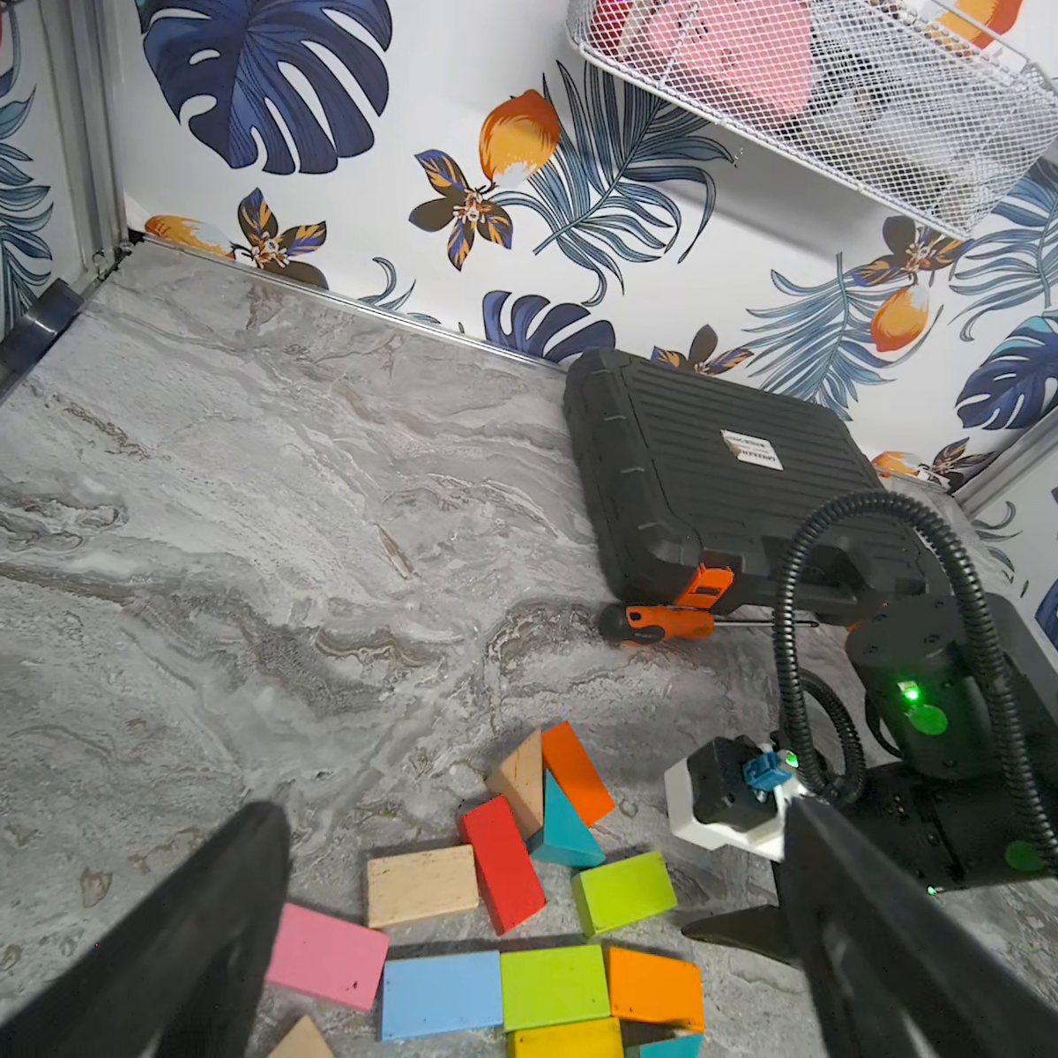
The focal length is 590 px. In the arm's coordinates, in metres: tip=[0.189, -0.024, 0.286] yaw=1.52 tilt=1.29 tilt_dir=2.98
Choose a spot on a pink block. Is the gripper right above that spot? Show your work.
Pink block: at (327, 952)
Spot straight below the gripper: (321, 1041)
Gap right in the image ≈ -0.006 m
Gap up in the image ≈ 0.029 m
Image right, in the arm's axes = (cos(yaw), sin(yaw)) = (cos(1.52), sin(1.52)) = (0.051, 0.999)
Image up, in the arm's axes = (-sin(yaw), cos(yaw)) = (-0.999, 0.051)
Move = gap right · image right + gap up · image up = -0.006 · (0.051, 0.999) + 0.029 · (-0.999, 0.051) = (-0.029, -0.005) m
Target = tip + move = (0.189, -0.024) + (-0.029, -0.005) = (0.160, -0.029) m
Distance to move = √((-0.029)² + (-0.005)²) = 0.029 m
Lined up (within 0.02 m)? 0.029 ≥ 0.02, so no
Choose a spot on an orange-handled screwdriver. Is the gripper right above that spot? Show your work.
Orange-handled screwdriver: at (666, 622)
Spot straight below the gripper: (321, 1041)
Gap right in the image ≈ 0.208 m
Gap up in the image ≈ 0.250 m
Image right, in the arm's axes = (cos(yaw), sin(yaw)) = (cos(1.52), sin(1.52)) = (0.051, 0.999)
Image up, in the arm's axes = (-sin(yaw), cos(yaw)) = (-0.999, 0.051)
Move = gap right · image right + gap up · image up = 0.208 · (0.051, 0.999) + 0.250 · (-0.999, 0.051) = (-0.239, 0.221) m
Target = tip + move = (0.189, -0.024) + (-0.239, 0.221) = (-0.050, 0.197) m
Distance to move = √((-0.239)² + 0.221²) = 0.326 m
Lined up (within 0.02 m)? 0.326 ≥ 0.02, so no
